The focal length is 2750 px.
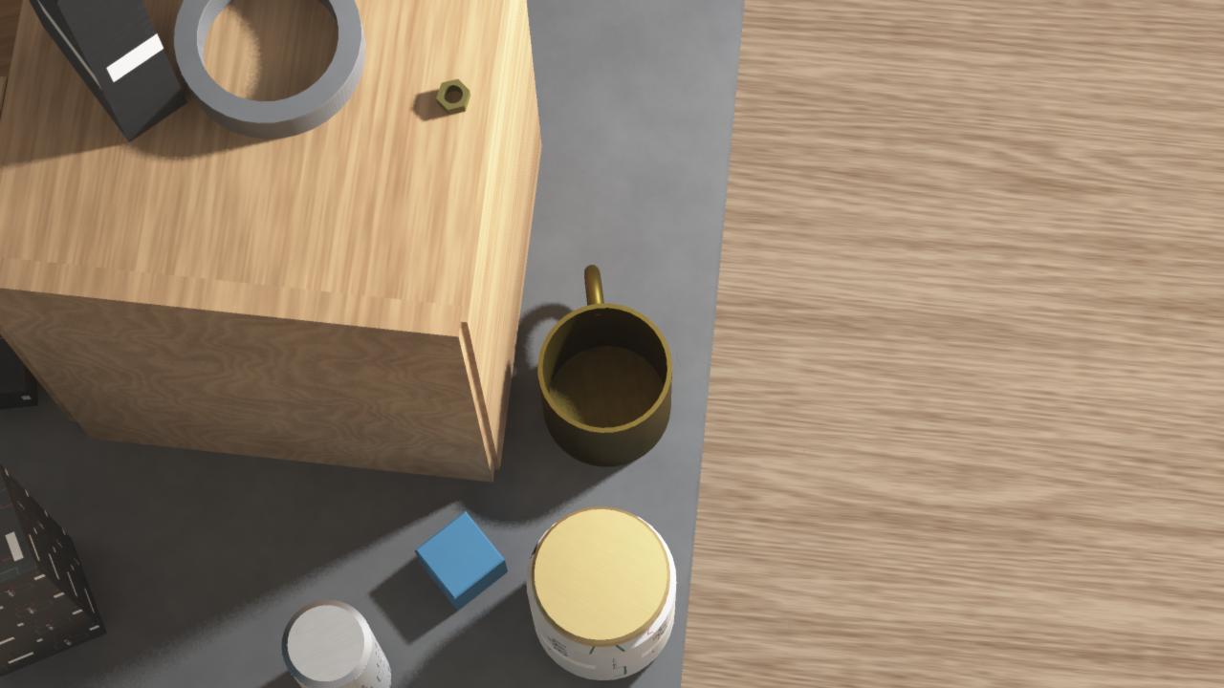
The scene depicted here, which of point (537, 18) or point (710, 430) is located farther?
point (710, 430)

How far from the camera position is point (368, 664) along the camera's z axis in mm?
1607

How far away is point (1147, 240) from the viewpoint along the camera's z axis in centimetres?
260.8

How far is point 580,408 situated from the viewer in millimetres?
1773

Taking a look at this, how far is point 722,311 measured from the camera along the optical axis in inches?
102.12

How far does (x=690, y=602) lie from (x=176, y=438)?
0.86 meters

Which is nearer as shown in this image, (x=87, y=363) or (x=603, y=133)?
(x=87, y=363)

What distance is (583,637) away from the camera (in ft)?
5.29

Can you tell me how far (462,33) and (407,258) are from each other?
0.13 meters

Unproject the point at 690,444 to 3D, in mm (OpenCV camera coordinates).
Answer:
(51, 65, 1770)

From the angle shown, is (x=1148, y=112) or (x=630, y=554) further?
(x=1148, y=112)

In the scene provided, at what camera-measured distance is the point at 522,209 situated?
1.73 meters

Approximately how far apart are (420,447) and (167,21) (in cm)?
33.5

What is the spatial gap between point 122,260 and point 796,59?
4.276ft

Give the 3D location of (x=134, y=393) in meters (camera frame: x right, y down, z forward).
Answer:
(-0.286, 0.029, 1.644)

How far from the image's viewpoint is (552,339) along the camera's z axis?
1704 mm

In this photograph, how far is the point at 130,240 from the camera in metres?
1.46
